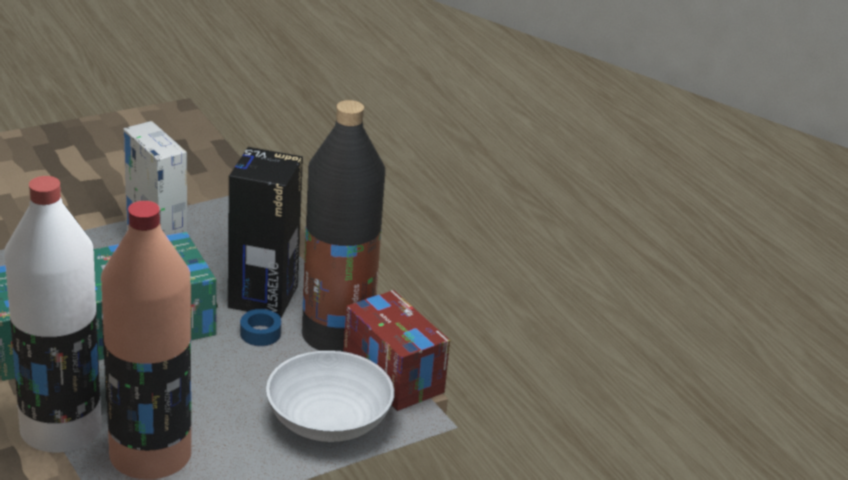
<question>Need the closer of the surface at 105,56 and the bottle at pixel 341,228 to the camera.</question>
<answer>The bottle at pixel 341,228</answer>
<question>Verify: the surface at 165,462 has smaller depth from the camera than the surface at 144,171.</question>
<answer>Yes</answer>
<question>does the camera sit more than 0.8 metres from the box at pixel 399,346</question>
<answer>Yes</answer>
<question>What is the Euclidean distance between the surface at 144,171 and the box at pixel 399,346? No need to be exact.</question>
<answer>About 0.4 metres</answer>
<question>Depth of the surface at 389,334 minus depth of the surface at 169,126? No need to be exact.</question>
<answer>About -0.5 metres</answer>
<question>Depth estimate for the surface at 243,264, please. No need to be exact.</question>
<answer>About 1.9 metres</answer>
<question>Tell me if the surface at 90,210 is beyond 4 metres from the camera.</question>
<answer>No</answer>
